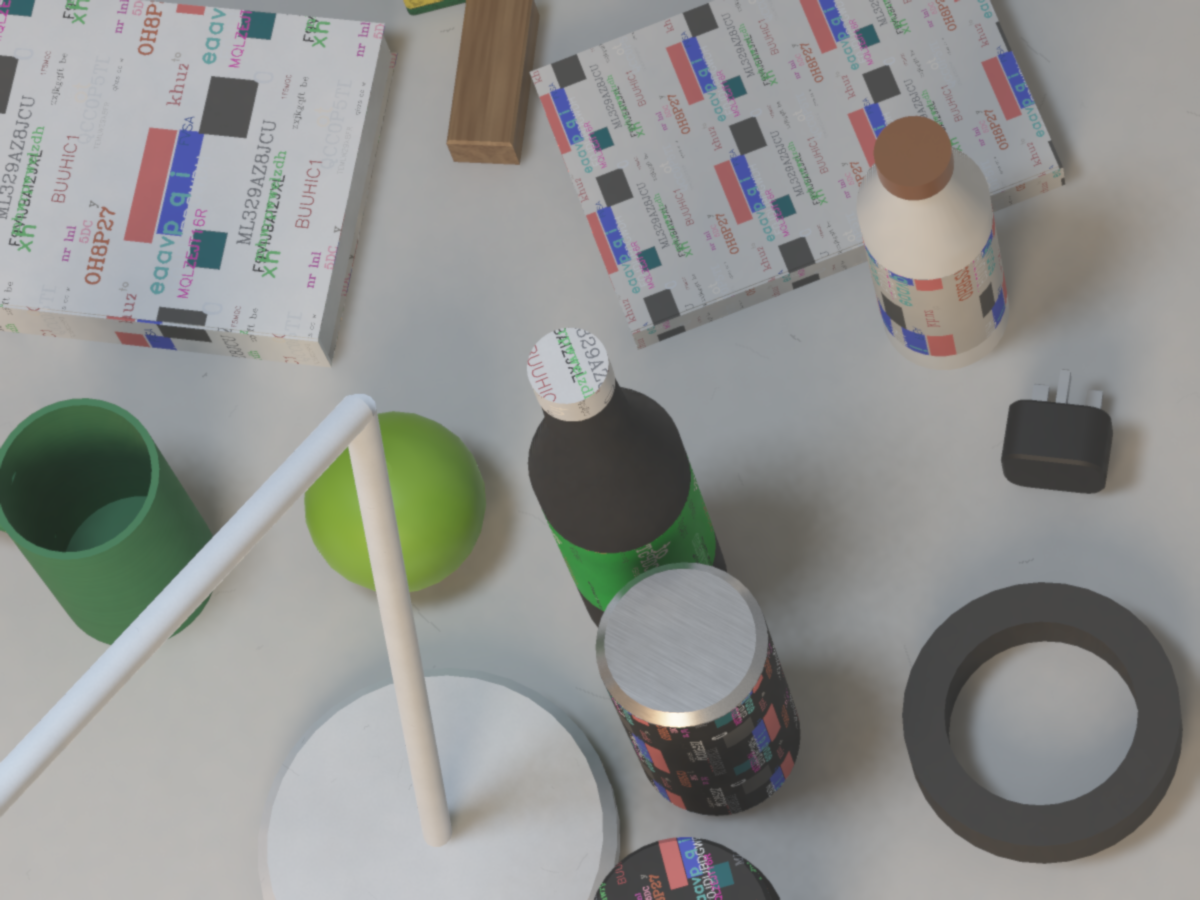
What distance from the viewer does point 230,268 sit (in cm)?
199.5

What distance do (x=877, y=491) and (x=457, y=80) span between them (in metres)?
0.26

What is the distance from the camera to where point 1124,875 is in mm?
1871

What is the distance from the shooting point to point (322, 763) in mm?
1919

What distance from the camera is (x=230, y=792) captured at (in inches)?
76.37

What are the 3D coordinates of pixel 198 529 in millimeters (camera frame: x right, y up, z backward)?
(-164, -32, -1944)

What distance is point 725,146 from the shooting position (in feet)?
6.54

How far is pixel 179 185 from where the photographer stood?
2.01m

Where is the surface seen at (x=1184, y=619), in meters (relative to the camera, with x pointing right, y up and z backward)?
(0.234, -0.068, -1.906)

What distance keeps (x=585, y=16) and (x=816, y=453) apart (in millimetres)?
229

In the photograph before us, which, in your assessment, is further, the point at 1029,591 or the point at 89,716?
the point at 1029,591

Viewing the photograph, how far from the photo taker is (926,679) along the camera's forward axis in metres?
1.89

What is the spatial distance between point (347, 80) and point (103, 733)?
296 mm

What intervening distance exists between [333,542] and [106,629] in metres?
0.11

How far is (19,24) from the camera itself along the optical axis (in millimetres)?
2053

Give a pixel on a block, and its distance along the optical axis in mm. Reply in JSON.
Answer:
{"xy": [493, 81], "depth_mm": 2018}

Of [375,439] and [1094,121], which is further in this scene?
[1094,121]
